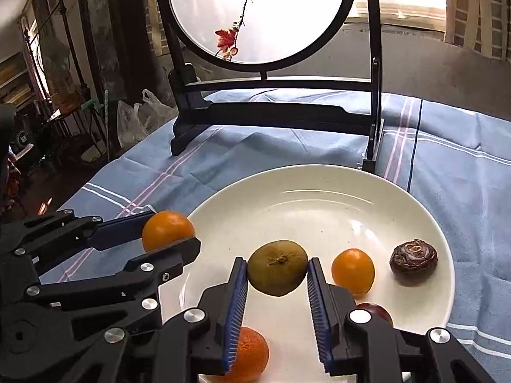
In standard image coordinates, is the x value of the dark wrinkled fruit @ <414, 262> less than half the image width?
Answer:
No
Sliding the mandarin @ <250, 354> toward the dark wrinkled fruit @ <414, 262>? Push it left or right, as the camera sees it?
Answer:
Right
If a photographer sorted just the greenish-brown fruit @ <277, 267> and the dark wrinkled fruit @ <414, 262> into near and far layers, would the dark wrinkled fruit @ <414, 262> go in the background or the foreground?
Answer:
The background
